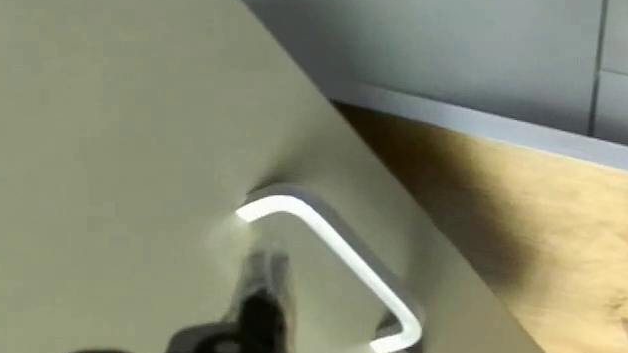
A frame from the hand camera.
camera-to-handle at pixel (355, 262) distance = 0.30 metres
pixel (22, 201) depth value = 0.24 metres
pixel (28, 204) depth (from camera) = 0.24 metres
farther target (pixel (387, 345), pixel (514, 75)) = Pixel (514, 75)
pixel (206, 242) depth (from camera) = 0.28 metres
